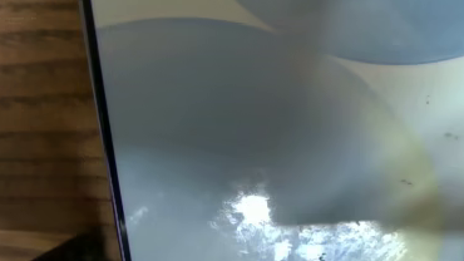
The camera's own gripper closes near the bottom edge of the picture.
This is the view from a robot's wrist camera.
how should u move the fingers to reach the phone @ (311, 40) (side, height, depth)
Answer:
In the end effector's own frame, reaching the phone takes a move of 7 millimetres right, 52 millimetres up and 1 millimetre back.
